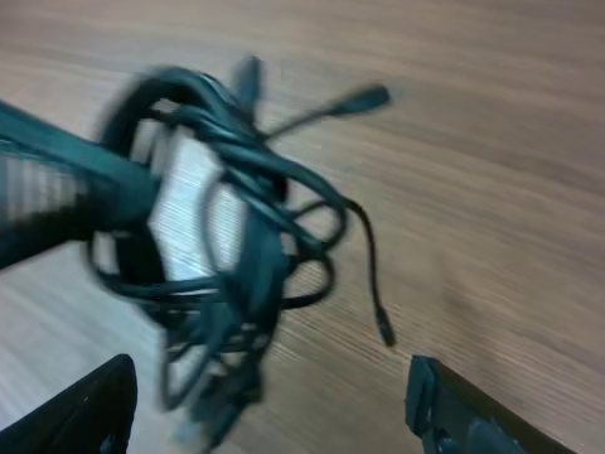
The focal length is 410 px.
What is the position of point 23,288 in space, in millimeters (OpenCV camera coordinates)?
(-228, 50, 318)

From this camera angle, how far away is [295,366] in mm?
251

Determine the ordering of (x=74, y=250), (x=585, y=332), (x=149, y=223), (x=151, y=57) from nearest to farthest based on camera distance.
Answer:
(x=149, y=223) → (x=585, y=332) → (x=74, y=250) → (x=151, y=57)

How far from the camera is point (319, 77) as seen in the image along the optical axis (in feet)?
1.110

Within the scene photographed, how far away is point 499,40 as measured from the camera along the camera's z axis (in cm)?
31.5

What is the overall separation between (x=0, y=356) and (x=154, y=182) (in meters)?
0.257

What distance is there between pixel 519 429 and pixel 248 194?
9.0 centimetres

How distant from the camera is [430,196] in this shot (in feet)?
0.909

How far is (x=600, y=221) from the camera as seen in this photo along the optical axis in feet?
0.817

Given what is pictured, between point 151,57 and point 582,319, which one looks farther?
point 151,57

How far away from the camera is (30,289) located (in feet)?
1.036

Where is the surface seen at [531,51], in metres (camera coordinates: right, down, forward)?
(0.166, -0.128, 0.305)

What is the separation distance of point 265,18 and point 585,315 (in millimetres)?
345

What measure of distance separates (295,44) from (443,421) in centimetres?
34.4

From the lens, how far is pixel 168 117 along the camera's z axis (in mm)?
143

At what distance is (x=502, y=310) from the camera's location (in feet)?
0.788

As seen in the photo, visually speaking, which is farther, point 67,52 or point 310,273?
point 67,52
